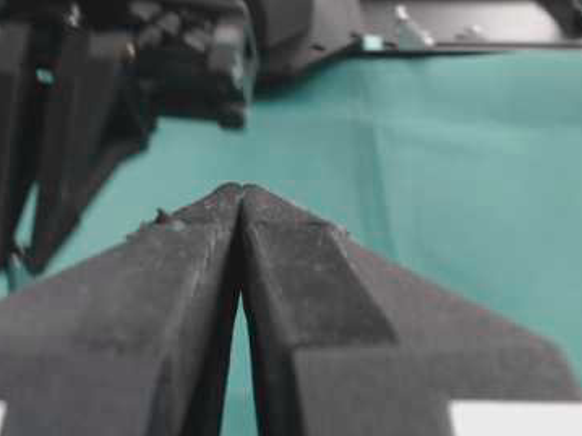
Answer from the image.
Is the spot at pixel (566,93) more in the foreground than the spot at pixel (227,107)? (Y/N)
N.
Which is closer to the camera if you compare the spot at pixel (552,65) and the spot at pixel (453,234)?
The spot at pixel (453,234).
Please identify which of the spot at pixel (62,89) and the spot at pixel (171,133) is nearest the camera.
The spot at pixel (62,89).
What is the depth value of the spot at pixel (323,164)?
About 60.7 centimetres.
